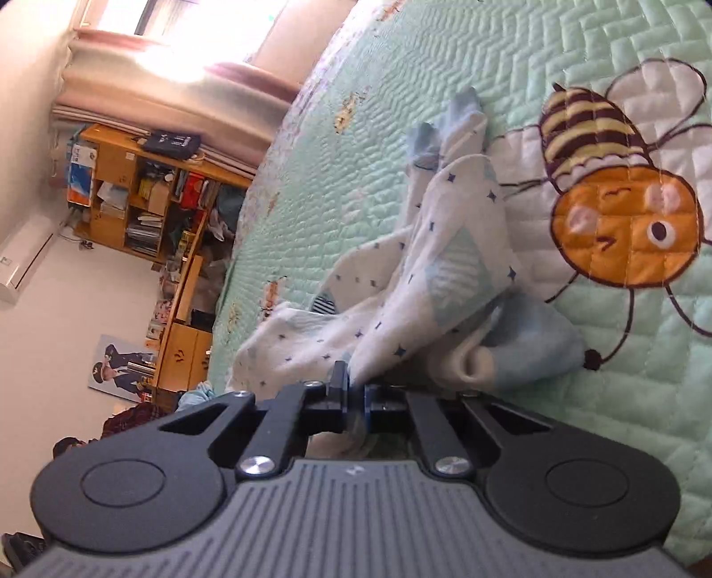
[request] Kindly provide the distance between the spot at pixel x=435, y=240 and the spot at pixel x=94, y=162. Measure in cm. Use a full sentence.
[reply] distance from the spot at pixel x=435, y=240 to the spot at pixel x=94, y=162 is roughly 276.1 cm
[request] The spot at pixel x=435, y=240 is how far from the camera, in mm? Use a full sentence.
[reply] The estimated depth of the spot at pixel x=435, y=240 from the camera is 102 mm.
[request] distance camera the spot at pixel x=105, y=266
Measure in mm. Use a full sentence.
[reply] The z-distance from the camera to the spot at pixel x=105, y=266 is 2167 mm.
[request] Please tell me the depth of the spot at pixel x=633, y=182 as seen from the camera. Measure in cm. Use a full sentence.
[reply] The camera is separated from the spot at pixel x=633, y=182 by 9.4 cm.
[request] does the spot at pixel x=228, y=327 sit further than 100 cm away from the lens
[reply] no
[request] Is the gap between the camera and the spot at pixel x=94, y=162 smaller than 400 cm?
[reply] yes
